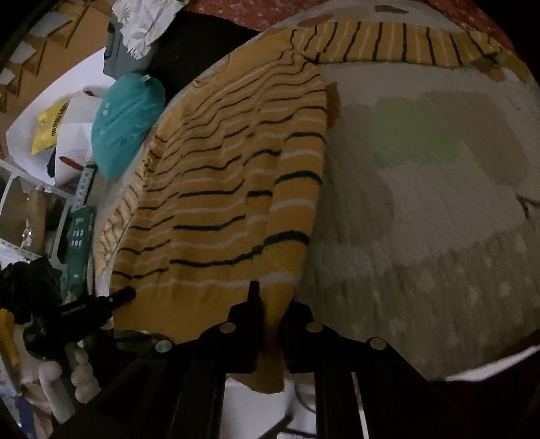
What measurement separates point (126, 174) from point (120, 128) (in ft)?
0.503

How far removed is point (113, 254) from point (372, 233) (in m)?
0.541

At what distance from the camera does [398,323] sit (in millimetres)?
106

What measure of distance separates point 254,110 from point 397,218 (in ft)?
0.659

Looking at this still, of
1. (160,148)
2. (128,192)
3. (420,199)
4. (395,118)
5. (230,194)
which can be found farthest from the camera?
(128,192)

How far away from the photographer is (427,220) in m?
0.111

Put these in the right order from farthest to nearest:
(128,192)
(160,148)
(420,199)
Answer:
(128,192) → (160,148) → (420,199)

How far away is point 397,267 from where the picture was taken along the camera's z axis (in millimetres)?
117

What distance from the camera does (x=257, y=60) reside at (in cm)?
27.4

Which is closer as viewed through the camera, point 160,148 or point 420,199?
point 420,199

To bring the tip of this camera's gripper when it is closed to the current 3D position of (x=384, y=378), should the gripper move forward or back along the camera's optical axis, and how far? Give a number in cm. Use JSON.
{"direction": "back", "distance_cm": 8.0}

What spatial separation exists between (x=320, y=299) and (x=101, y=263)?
617 mm

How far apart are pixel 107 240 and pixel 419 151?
2.133ft

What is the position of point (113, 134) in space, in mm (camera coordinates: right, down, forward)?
(-482, -305, 466)

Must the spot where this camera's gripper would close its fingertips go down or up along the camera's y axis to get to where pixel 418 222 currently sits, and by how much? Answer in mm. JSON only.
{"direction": "up", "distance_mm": 43}

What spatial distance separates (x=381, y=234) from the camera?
128 mm

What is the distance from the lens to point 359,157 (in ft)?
0.493

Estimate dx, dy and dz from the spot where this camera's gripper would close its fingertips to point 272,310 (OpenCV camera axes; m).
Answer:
(0.002, 0.002, -0.032)

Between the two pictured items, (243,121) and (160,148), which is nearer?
(243,121)

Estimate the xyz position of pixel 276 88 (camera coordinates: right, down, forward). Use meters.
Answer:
(0.012, -0.176, 0.211)

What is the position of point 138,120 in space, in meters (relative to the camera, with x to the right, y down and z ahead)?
(-0.388, -0.336, 0.469)

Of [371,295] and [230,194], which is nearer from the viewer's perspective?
[371,295]

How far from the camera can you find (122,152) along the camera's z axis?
1.647 feet

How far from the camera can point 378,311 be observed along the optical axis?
0.115 m

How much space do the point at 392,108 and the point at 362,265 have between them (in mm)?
149

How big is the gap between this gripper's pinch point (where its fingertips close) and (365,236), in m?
0.076

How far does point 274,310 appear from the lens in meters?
0.098
